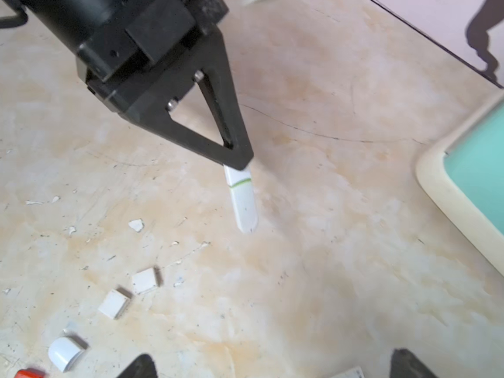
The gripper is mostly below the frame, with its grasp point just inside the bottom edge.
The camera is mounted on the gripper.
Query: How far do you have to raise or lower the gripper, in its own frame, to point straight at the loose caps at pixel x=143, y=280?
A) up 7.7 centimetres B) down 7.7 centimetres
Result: B
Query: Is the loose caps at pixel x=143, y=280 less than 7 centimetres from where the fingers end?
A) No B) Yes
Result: A
